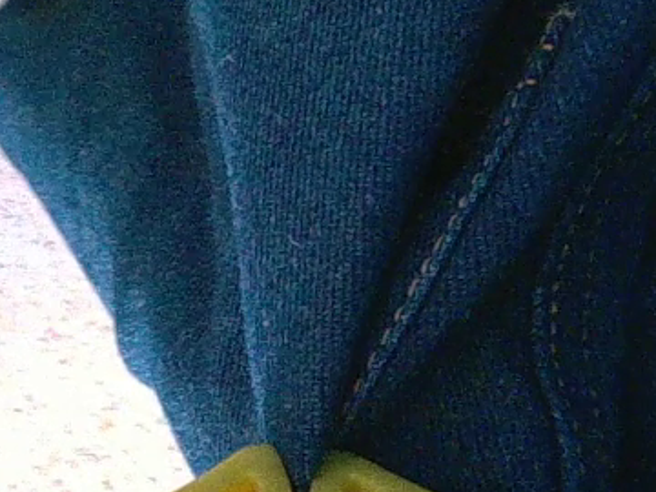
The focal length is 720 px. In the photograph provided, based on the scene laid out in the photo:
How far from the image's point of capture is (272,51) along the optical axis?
99 millimetres

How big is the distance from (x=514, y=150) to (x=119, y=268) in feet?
0.302

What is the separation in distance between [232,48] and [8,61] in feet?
0.407

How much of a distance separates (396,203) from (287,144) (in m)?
0.017

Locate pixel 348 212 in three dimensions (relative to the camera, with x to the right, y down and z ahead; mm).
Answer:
(3, -4, 92)

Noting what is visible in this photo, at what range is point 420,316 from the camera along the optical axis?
9.3 centimetres

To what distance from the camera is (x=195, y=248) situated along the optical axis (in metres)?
0.146

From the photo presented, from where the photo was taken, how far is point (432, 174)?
99 millimetres

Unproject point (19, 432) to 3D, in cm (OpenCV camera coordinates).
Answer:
(-10.5, 6.4, 23.9)

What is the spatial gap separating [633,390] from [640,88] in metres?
0.054

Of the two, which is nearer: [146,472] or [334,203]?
[334,203]

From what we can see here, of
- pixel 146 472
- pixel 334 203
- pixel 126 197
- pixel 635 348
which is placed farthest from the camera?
pixel 146 472

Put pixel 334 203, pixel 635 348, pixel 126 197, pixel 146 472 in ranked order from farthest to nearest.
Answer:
pixel 146 472, pixel 126 197, pixel 635 348, pixel 334 203

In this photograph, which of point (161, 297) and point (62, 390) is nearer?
point (161, 297)

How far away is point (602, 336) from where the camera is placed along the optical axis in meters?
0.114

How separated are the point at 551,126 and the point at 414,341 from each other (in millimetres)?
35

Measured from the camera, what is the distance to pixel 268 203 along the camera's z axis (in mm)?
95

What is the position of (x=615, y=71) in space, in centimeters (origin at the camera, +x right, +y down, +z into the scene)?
(4.1, -2.5, 10.4)

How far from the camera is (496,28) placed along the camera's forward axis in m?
0.104

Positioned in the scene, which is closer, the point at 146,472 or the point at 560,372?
the point at 560,372

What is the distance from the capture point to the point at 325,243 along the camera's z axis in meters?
0.092

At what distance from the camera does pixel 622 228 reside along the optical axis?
119 millimetres
